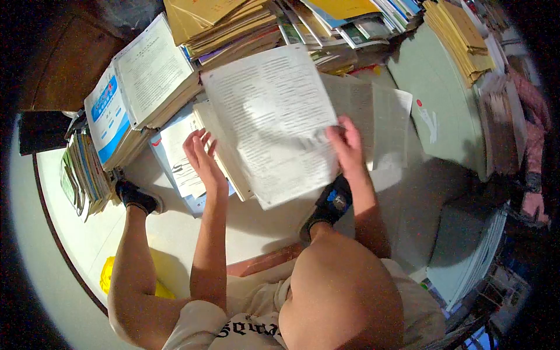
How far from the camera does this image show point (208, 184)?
34.4cm

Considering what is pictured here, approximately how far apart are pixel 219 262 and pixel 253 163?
0.765 ft

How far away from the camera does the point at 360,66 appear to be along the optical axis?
50.1 cm

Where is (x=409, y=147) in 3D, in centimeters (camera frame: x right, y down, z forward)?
(50.4, -10.8, 58.0)

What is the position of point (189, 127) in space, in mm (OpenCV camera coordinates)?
(-264, -131, 443)

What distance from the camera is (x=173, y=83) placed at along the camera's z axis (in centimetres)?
30.8

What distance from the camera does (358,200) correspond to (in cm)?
38.0

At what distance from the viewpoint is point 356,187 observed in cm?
36.9

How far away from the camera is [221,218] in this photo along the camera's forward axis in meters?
0.368

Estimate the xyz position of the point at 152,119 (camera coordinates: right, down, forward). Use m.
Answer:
(-0.349, -0.145, 0.366)

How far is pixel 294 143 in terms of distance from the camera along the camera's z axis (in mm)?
338

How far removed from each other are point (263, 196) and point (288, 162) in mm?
87

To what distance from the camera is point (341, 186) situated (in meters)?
0.542

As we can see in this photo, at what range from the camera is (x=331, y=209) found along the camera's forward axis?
1.701 ft

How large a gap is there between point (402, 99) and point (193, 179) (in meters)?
0.781

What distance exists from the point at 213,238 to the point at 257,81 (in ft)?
1.082
